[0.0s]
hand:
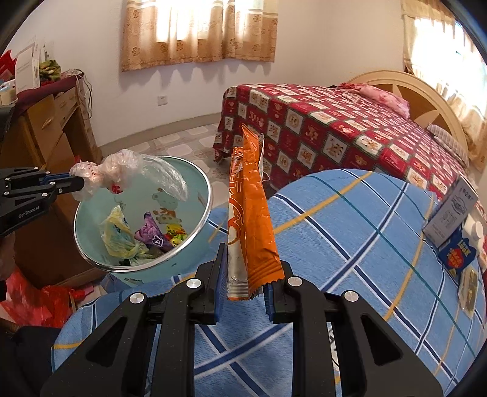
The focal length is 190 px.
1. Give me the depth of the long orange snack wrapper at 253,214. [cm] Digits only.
10.8
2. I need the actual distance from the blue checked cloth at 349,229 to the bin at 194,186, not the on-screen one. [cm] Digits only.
24.8
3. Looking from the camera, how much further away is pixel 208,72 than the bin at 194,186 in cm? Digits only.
116.0
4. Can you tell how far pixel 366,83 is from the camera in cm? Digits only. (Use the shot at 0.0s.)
161.8
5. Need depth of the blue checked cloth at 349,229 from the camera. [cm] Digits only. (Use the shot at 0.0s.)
20.6
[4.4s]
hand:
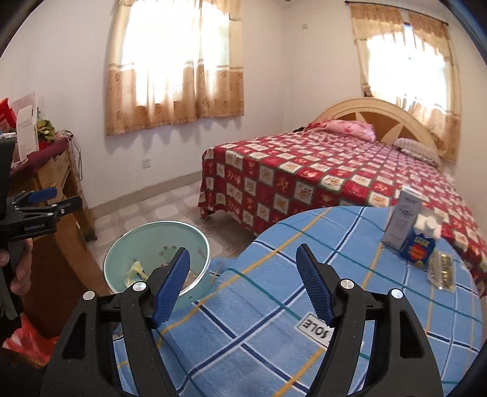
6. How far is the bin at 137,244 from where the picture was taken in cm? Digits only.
38.7
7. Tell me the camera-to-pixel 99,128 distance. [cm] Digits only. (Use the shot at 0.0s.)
119.4
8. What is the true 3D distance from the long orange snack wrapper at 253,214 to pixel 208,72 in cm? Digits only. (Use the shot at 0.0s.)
186.1
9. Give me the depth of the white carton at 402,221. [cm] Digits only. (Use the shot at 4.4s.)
28.2
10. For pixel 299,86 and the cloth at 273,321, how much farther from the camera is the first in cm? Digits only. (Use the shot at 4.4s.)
220.8
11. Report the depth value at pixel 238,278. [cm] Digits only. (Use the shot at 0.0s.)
9.7
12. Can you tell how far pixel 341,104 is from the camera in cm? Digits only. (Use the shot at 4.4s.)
205.9
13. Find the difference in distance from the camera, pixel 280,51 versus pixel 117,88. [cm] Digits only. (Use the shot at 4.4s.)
109.0
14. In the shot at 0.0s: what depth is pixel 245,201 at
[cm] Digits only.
11.6
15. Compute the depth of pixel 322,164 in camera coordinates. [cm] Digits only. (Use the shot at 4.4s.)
80.5
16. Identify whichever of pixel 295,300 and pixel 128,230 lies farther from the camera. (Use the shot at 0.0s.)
pixel 128,230
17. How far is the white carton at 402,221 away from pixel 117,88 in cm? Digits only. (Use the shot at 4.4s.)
184.5
